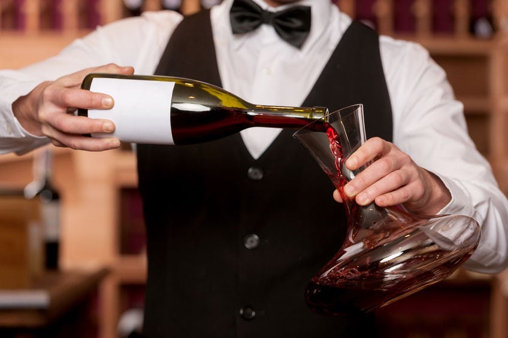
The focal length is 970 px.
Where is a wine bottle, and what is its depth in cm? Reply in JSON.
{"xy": [184, 110], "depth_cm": 116.6}
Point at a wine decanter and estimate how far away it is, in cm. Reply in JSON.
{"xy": [378, 234], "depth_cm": 111.2}
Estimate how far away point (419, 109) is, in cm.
148.2
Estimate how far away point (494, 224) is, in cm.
134.2
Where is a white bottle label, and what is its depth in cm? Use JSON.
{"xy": [136, 109], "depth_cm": 113.3}
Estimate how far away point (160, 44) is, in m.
1.590
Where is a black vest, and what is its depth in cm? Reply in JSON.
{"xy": [250, 204], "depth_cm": 145.4}
